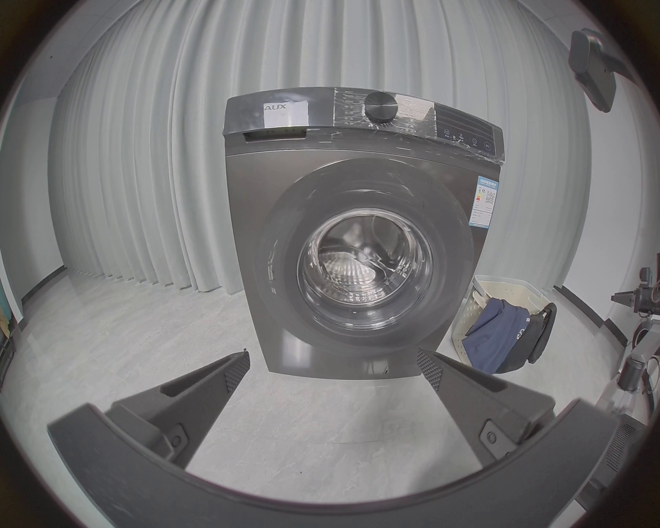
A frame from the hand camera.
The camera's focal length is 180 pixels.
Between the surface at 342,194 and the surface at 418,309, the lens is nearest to the surface at 342,194.
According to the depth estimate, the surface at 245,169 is 30.2 cm from the camera.
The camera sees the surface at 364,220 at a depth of 36.1 cm.
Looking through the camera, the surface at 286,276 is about 38.0 cm away.
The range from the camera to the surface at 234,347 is 69.8 cm.
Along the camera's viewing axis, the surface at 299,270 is 38.8 cm out.
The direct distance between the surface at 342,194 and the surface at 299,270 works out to 18.4 cm.
